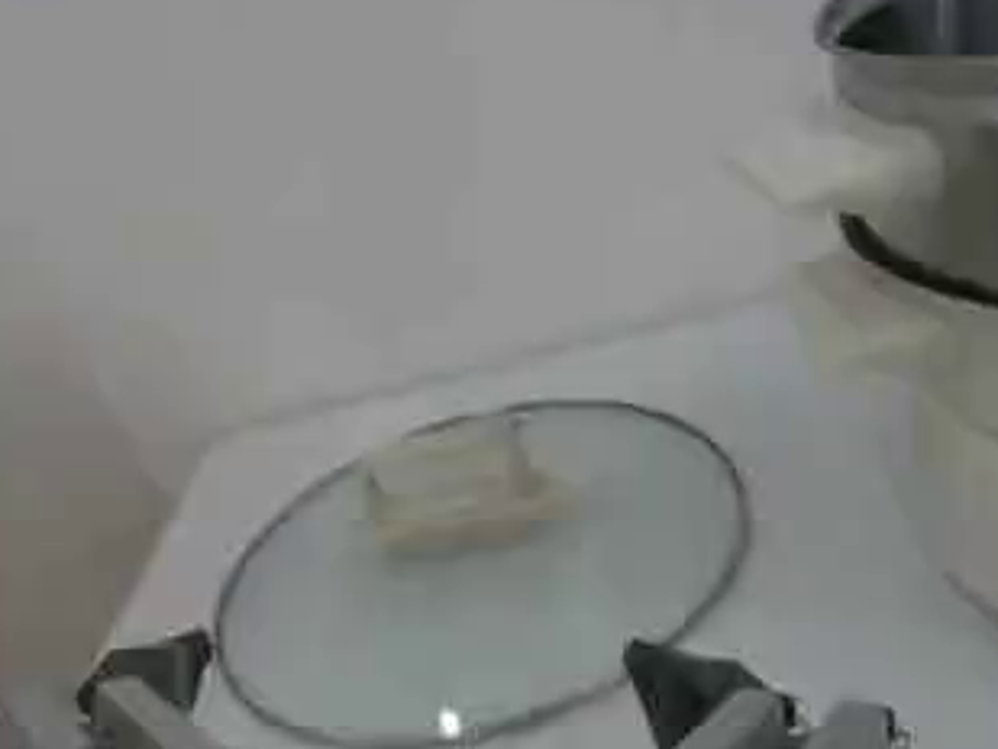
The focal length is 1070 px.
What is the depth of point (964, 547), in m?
0.400
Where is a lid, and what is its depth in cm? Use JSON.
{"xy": [444, 595], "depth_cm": 54.9}
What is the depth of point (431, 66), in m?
0.690
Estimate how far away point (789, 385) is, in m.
0.607
